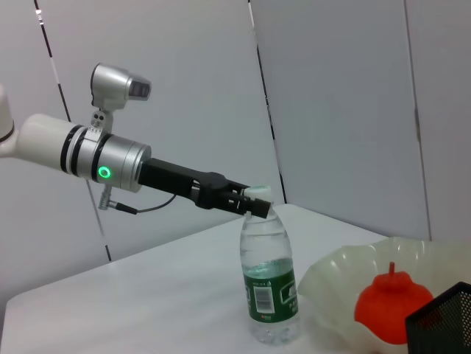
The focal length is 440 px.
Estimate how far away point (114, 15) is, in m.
0.836
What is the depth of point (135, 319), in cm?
64.1
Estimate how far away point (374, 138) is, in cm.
71.4
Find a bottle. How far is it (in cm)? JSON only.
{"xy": [266, 247], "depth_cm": 49.1}
